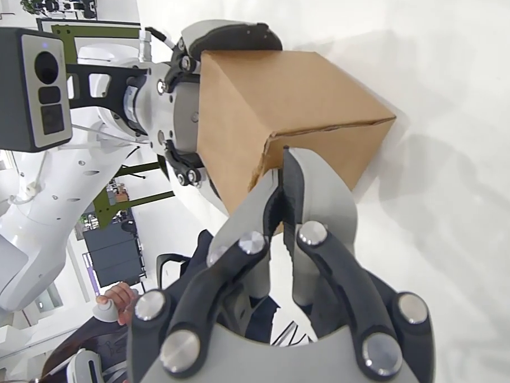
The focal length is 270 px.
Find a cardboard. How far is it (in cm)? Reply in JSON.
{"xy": [259, 101], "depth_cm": 12.6}
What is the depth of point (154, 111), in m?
0.209
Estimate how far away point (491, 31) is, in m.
0.109
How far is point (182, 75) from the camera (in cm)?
17.5
